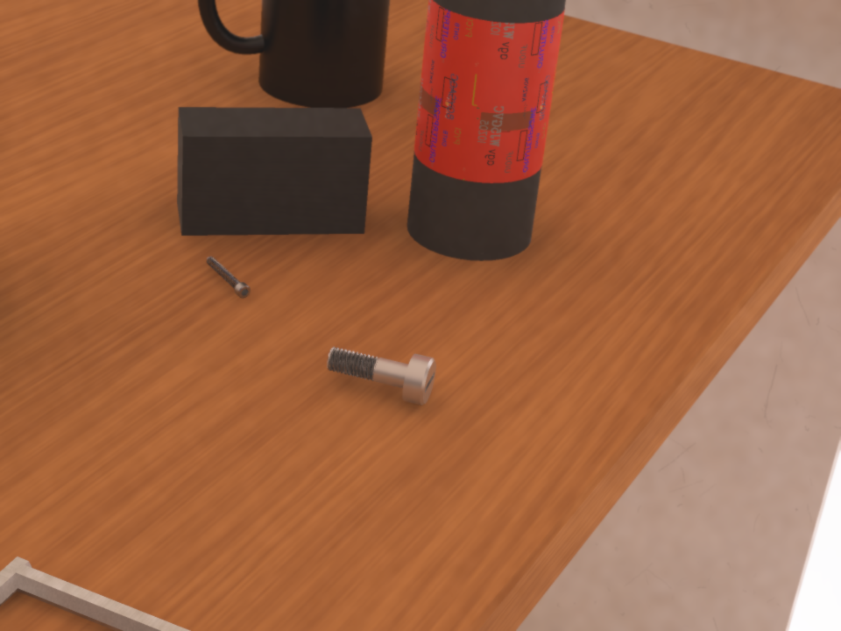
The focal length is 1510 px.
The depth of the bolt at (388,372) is 58.5 cm.
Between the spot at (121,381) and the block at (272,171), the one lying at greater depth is the block at (272,171).
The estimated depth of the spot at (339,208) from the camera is 70.0 cm.
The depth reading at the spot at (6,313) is 62.0 cm.
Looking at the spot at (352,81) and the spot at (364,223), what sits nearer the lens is the spot at (364,223).
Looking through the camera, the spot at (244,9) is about 96.2 cm away.
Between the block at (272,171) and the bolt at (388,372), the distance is 14.3 cm.
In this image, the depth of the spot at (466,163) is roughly 67.3 cm.
